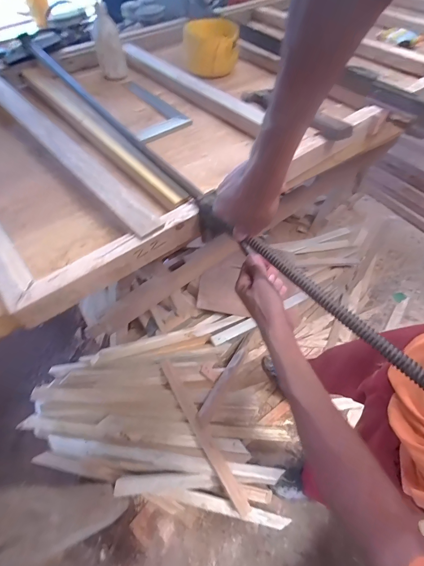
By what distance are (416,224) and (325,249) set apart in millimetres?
782

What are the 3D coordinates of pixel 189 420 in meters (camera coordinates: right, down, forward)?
(-0.090, 0.539, 1.117)

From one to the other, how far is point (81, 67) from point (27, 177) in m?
0.547

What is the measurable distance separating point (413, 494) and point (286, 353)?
236mm

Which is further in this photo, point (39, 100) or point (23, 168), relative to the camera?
point (39, 100)

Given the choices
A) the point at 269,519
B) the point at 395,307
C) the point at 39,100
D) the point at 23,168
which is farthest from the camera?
the point at 395,307

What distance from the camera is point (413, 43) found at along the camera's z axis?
98.3cm

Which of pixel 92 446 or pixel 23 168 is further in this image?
pixel 92 446

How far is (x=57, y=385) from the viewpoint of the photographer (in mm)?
1127

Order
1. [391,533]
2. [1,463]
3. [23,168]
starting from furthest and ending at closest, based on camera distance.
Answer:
1. [1,463]
2. [23,168]
3. [391,533]

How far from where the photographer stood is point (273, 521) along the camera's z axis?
39.46 inches

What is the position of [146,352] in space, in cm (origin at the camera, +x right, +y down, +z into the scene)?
(-28.8, 30.7, 126.0)

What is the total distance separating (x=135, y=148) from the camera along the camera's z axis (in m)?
0.570

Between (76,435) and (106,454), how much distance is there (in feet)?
0.434

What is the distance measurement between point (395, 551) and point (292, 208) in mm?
1866

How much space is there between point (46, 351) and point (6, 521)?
1.376m

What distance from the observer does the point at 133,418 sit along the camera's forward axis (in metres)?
1.119

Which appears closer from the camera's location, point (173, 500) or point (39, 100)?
point (39, 100)

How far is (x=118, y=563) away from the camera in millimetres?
1055

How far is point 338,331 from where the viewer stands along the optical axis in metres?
1.575

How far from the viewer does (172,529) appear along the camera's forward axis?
1.076 meters

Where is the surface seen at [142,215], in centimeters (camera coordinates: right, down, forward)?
(-11.1, -10.7, 46.0)

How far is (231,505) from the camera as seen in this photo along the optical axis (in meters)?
1.001
